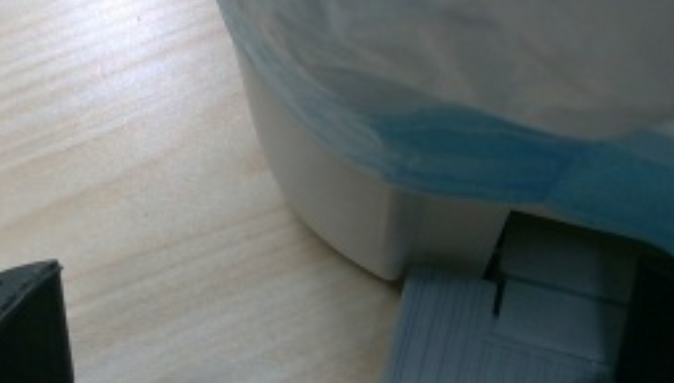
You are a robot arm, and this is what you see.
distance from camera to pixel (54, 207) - 14 cm
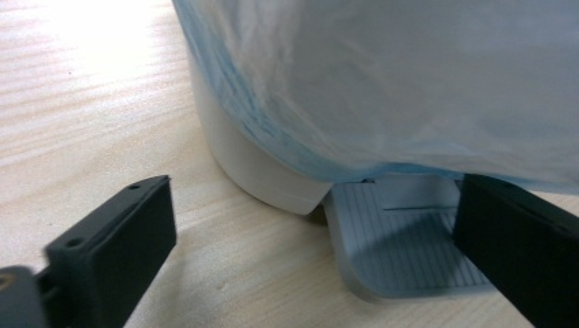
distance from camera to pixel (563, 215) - 6 cm
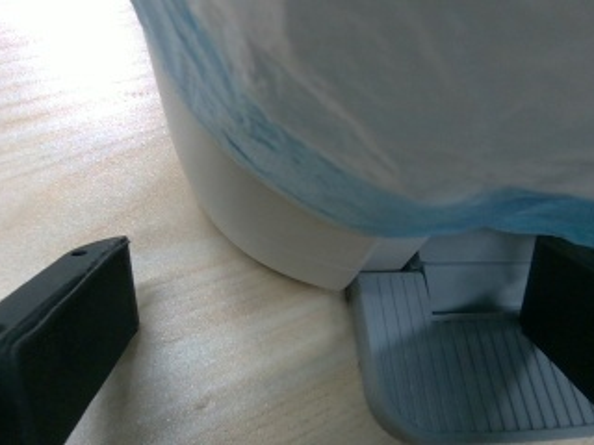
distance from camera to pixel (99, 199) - 11 cm
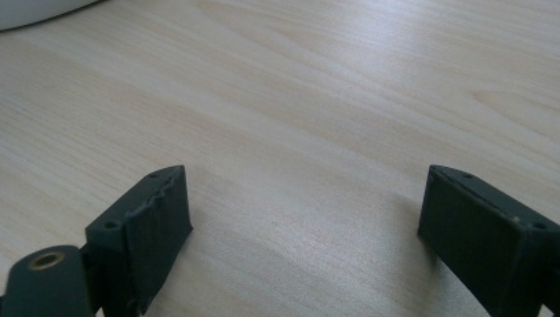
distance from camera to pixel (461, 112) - 13 cm
